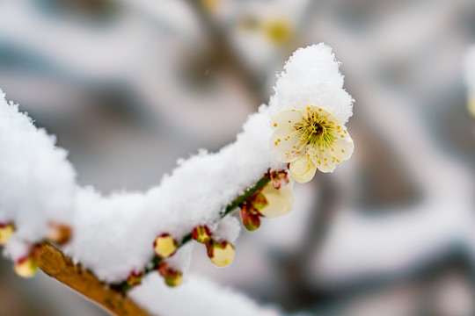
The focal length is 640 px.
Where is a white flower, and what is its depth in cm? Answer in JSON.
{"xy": [309, 141], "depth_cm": 18.4}
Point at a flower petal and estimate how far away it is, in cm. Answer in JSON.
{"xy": [286, 144], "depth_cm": 17.7}
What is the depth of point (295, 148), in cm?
17.7
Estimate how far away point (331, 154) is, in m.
0.187
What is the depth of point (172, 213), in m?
0.195
